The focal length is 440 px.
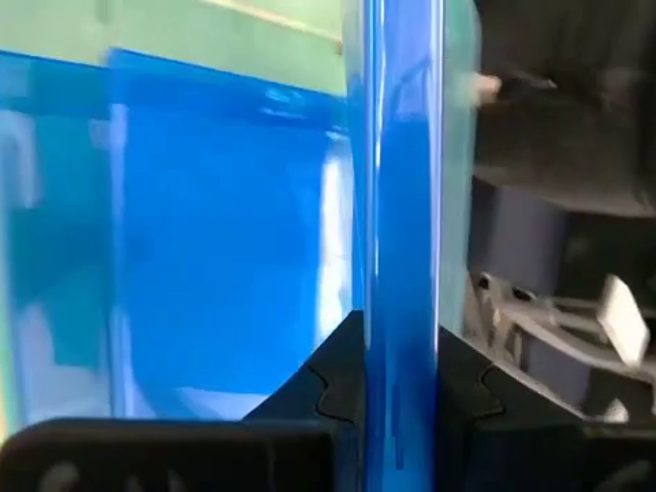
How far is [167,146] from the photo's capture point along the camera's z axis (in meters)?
0.174

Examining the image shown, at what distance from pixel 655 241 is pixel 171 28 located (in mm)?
1236

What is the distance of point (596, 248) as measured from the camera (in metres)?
1.156

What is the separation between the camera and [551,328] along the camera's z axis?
118.1cm

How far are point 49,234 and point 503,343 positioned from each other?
1356mm

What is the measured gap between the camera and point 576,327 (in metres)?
1.146

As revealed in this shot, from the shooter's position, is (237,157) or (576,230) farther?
(576,230)

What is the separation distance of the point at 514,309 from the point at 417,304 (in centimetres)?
121.6

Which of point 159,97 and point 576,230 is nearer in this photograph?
point 159,97

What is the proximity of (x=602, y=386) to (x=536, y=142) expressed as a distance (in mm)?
1073

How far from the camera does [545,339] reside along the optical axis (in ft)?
3.929

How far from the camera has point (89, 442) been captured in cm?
3.5

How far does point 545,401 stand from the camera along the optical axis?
6.2 cm

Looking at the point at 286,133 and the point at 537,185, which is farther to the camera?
the point at 537,185

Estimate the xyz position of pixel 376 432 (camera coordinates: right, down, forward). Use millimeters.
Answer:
(8, 31, 72)

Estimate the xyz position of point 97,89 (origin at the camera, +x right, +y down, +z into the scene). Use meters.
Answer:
(-0.083, -0.056, 0.158)

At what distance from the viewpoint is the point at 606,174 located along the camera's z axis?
2.134 feet

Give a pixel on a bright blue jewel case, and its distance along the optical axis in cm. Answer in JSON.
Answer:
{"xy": [395, 178], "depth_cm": 6.8}
